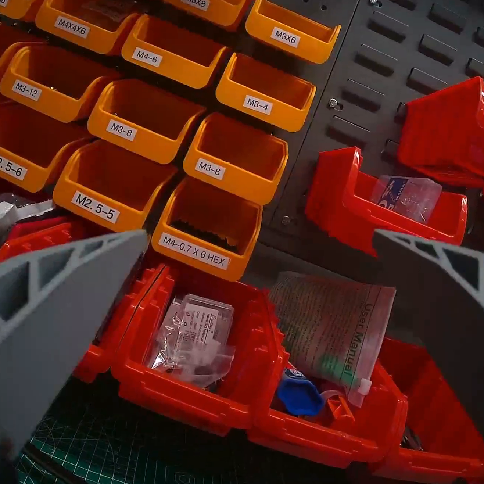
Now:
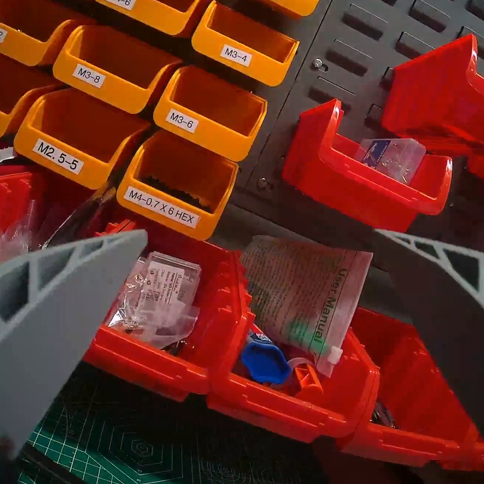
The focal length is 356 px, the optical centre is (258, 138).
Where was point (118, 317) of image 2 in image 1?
[159, 359]
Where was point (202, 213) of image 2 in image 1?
[232, 255]
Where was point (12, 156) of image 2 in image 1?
[51, 207]
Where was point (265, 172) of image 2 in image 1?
[288, 209]
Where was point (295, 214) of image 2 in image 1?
[319, 249]
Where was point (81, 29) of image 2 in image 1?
[112, 85]
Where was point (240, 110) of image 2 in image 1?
[263, 154]
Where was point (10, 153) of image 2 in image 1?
[50, 206]
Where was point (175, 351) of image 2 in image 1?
[214, 389]
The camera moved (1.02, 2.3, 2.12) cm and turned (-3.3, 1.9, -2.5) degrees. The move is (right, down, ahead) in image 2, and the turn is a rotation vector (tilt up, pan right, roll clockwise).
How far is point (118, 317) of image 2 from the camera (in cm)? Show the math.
Match in image 1: (159, 359)
Lens distortion: too large to triangulate
Estimated depth: about 24.9 cm
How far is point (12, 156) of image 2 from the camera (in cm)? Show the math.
Match in image 1: (51, 207)
Lens distortion: too large to triangulate
Estimated depth: about 29.3 cm
